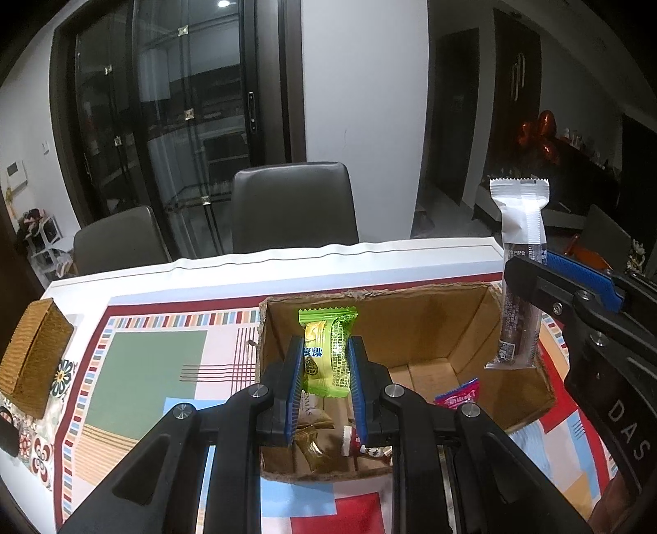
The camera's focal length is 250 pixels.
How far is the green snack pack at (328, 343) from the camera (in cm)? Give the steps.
Actual size: about 4.2 cm
Opposite edges: (327, 308), (331, 397)
Size in the image = sqrt((331 - 327)^2 + (397 - 308)^2) = 89 px
Depth = focal length * actual size / size in the image = 250 * 4.2 / 89 = 11.8 cm
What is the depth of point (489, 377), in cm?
22.1
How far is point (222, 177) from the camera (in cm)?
120.1
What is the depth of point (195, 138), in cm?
102.4
